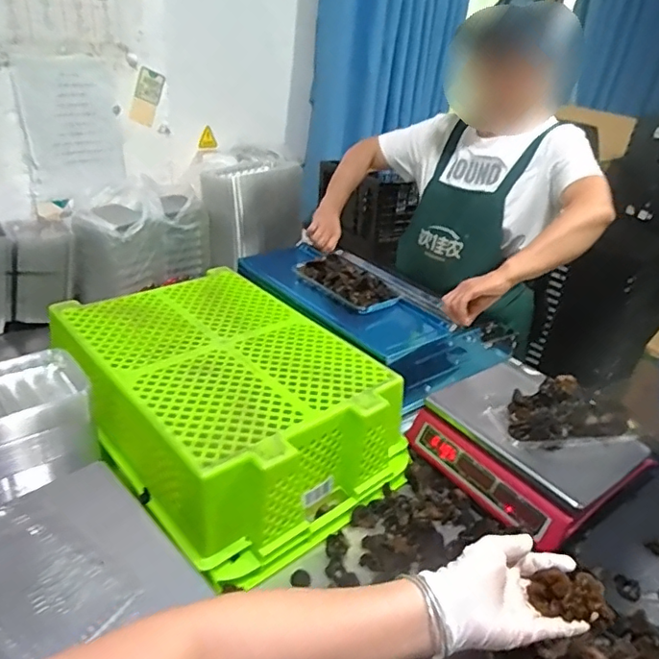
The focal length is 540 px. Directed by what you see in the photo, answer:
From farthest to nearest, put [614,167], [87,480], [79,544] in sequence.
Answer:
[614,167]
[87,480]
[79,544]

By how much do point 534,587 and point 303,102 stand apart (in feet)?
6.44

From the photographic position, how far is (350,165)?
4.340 ft

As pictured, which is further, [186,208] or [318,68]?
[318,68]

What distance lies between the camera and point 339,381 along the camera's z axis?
821 millimetres

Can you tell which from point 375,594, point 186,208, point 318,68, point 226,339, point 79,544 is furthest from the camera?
point 318,68

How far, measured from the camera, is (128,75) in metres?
1.21

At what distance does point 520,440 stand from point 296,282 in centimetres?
56.5

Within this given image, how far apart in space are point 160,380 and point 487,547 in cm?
51.2

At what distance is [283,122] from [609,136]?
150.2cm

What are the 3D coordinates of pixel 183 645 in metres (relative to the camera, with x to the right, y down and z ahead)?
(-0.093, 0.199, 0.338)

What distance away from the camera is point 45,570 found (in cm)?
56.4

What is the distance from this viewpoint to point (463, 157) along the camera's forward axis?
127.7cm

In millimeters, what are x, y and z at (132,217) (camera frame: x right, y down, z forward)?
(-420, -238, 1139)

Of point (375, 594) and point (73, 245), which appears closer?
point (375, 594)

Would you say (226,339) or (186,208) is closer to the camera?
(226,339)

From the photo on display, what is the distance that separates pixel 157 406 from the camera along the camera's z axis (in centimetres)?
72.5

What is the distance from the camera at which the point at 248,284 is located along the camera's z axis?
3.569 feet

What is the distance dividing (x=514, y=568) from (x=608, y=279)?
77.71 inches

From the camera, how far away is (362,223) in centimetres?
163.9

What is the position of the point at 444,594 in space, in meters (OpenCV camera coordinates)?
(0.088, 0.203, 0.410)

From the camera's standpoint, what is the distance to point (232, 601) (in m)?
0.37

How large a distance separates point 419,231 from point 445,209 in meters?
0.08
